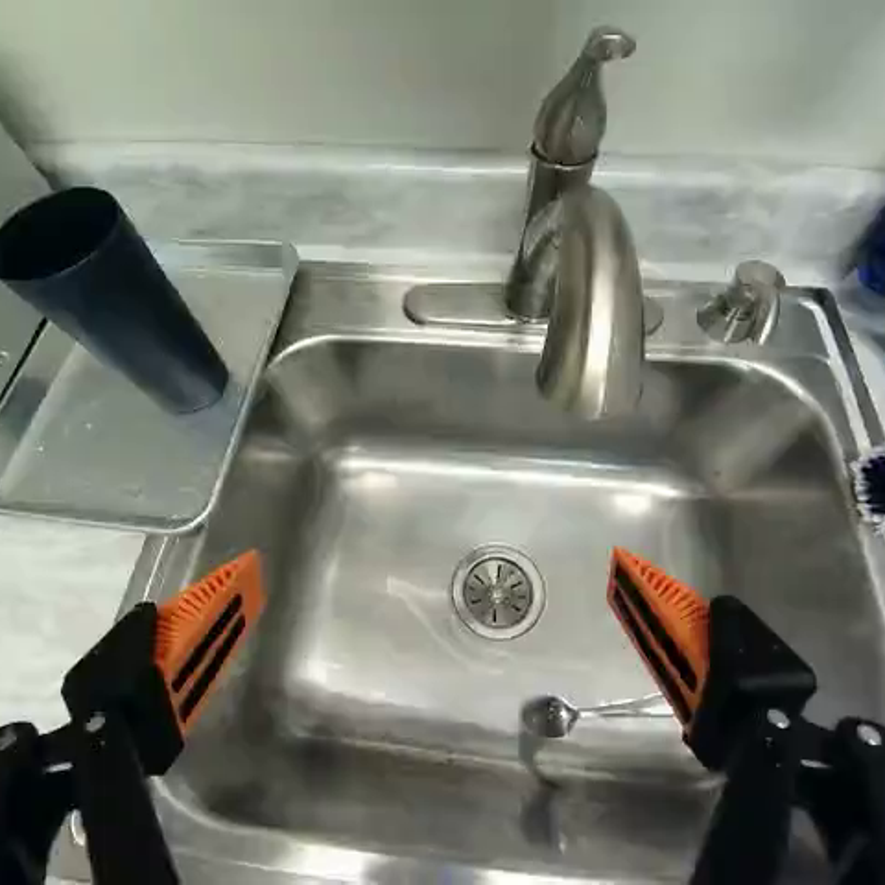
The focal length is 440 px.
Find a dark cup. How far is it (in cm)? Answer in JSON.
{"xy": [117, 299], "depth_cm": 29.3}
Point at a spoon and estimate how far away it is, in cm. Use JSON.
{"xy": [550, 718], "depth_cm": 48.4}
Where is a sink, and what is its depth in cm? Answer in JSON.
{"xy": [362, 607], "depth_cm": 54.1}
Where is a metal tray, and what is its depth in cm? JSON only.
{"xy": [83, 458], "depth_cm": 40.0}
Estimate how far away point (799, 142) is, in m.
0.384
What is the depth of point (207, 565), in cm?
37.4
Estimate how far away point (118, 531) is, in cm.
37.2
